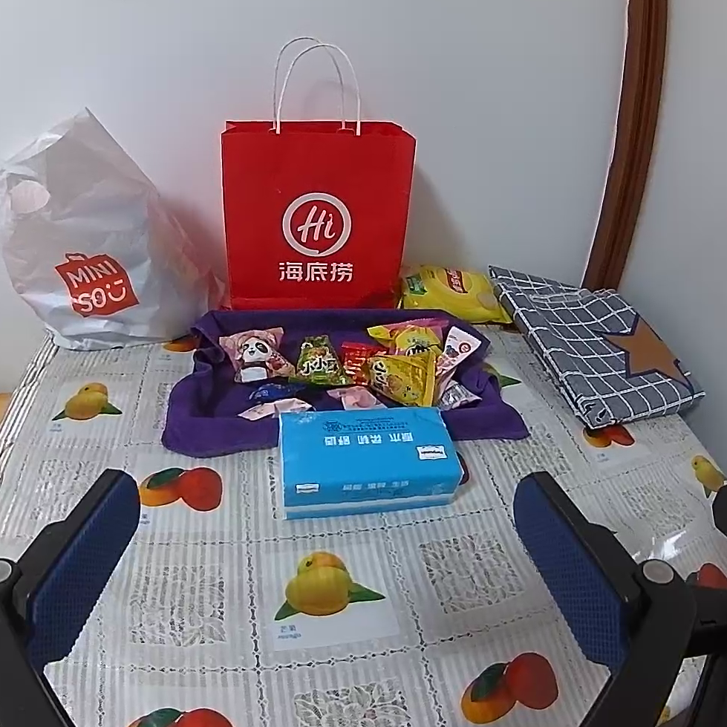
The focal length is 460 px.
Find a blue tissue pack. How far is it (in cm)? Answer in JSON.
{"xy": [370, 461], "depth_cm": 37.7}
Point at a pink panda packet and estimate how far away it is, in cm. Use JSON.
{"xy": [253, 359], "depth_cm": 50.2}
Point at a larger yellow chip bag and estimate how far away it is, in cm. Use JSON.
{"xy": [454, 294], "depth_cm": 66.5}
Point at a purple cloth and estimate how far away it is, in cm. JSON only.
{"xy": [216, 424], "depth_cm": 43.5}
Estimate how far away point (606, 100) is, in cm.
61.4
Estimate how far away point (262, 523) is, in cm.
38.5
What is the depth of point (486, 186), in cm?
68.8
